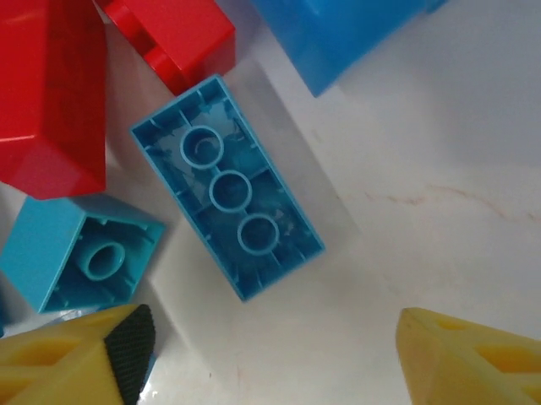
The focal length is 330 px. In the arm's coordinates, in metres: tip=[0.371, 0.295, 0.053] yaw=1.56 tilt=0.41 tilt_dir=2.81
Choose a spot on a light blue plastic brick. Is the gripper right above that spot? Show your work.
Light blue plastic brick: pixel (199, 143)
Going straight down, the gripper lands at: (261, 282)
Error right in the picture ≈ -0.022 m
Error up in the picture ≈ 0.051 m
Picture right, in the arm's axes = (cos(yaw), sin(yaw)) = (cos(1.56), sin(1.56)) = (0.011, 1.000)
Picture up, in the arm's axes = (-sin(yaw), cos(yaw)) = (-1.000, 0.011)
Move = error right · picture right + error up · picture up = -0.022 · (0.011, 1.000) + 0.051 · (-1.000, 0.011) = (-0.051, -0.021) m
Target = tip + move = (0.371, 0.295) + (-0.051, -0.021) = (0.320, 0.274) m
Distance to move = √((-0.051)² + (-0.021)²) = 0.055 m
Lined up (within 0.02 m)? 0.055 ≥ 0.02, so no
